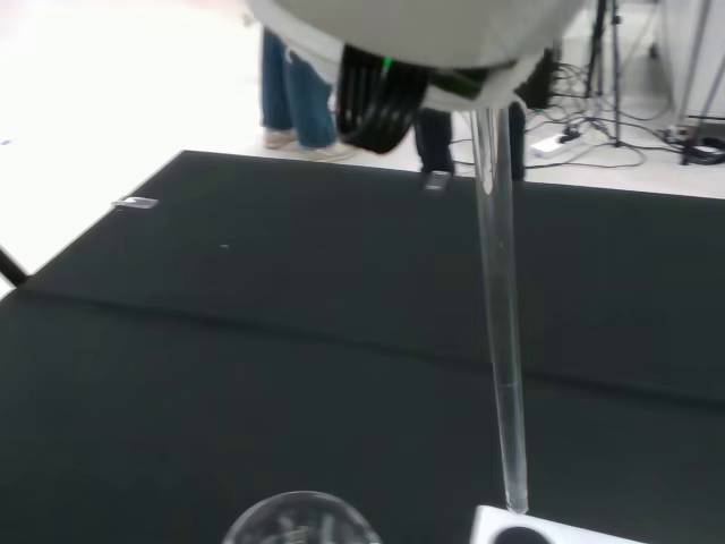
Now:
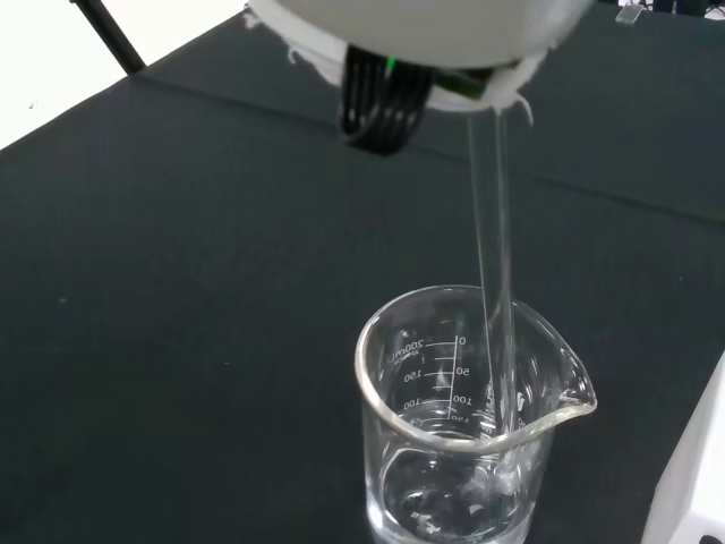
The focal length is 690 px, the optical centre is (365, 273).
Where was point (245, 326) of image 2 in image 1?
[137, 524]
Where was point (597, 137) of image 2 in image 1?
[415, 303]
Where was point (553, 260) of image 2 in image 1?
[384, 420]
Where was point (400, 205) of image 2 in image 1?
[261, 387]
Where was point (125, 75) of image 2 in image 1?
[8, 287]
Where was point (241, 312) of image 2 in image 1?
[133, 511]
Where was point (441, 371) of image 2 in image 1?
out of view
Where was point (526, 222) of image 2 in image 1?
[363, 389]
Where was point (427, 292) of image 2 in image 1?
[267, 502]
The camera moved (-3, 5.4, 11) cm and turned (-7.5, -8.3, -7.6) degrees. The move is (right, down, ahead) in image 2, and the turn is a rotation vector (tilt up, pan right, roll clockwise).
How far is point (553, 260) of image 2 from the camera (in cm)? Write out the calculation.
Match in image 1: (384, 420)
Lens distortion: small
Without the rotation = (384, 420) rotated by (7.5, 8.3, 7.6) degrees = (470, 337)
Disparity in x = 470 - 553 = -83 px
Pixels from centre = 470 - 365 = 105 px
Depth = (focal length × move right - pixels from centre × move ahead) / disparity = (690 × (-3) - 105 × 11) / (-83) = (-2070 - 1155) / (-83) = -3225 / (-83) = 38.9 cm
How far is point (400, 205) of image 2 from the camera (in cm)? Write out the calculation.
Match in image 1: (261, 387)
Lens distortion: small
Without the rotation = (261, 387) rotated by (7.5, 8.3, 7.6) degrees = (354, 287)
Disparity in y = 287 - 205 = 82 px
Pixels from centre = 287 - 273 = 14 px
Depth = (focal length × move down - pixels from centre × move ahead) / disparity = (690 × 5.4 - 14 × 11) / 82 = (3726 - 154) / 82 = 3572 / 82 = 43.6 cm
